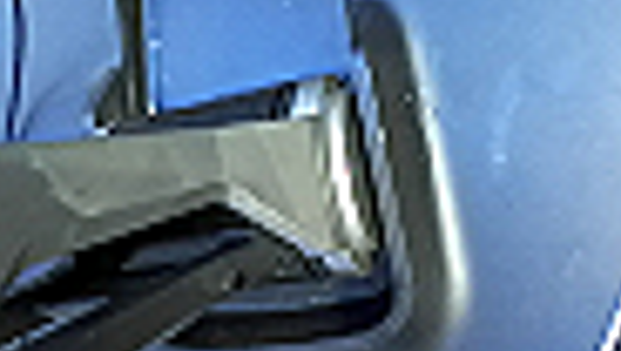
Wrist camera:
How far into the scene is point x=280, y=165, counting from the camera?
30.3 centimeters.

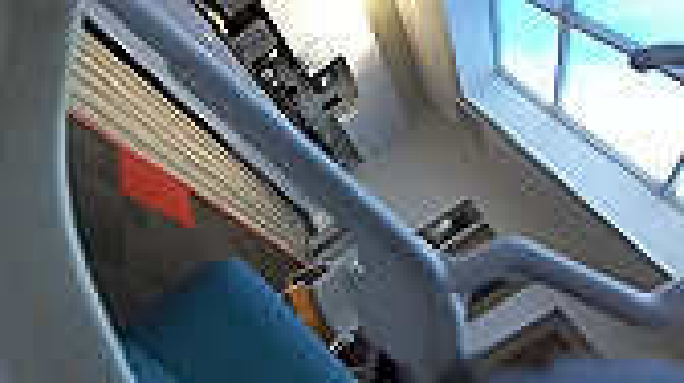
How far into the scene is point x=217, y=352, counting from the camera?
110.2 centimeters.

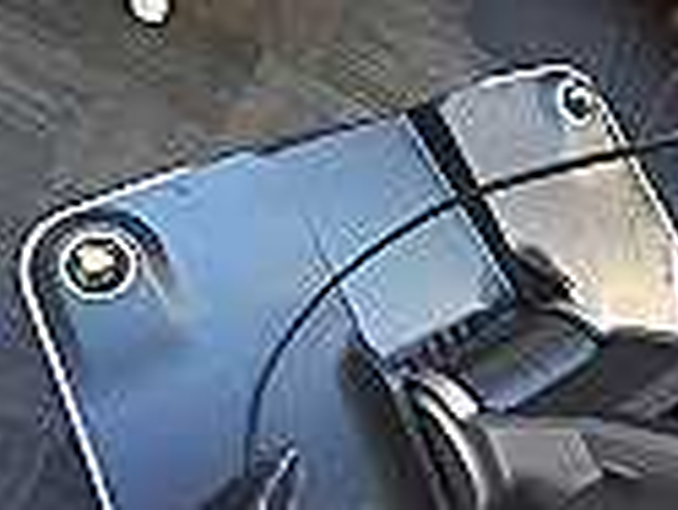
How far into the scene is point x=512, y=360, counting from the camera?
39.2 centimeters.

